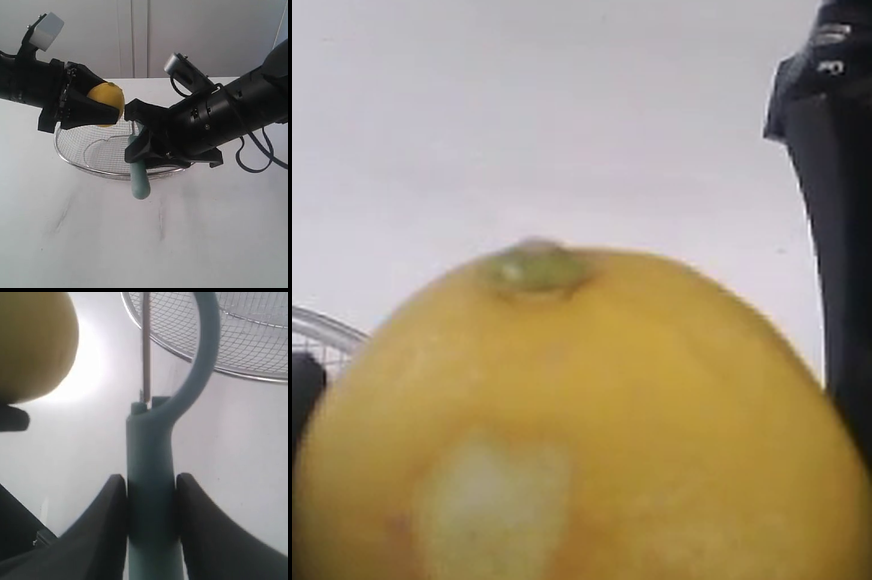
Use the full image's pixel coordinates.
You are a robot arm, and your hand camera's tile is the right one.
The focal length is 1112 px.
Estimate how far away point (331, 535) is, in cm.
8.7
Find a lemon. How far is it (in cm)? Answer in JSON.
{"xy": [587, 513], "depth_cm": 8.0}
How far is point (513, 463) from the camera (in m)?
0.08
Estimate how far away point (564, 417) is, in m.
0.08
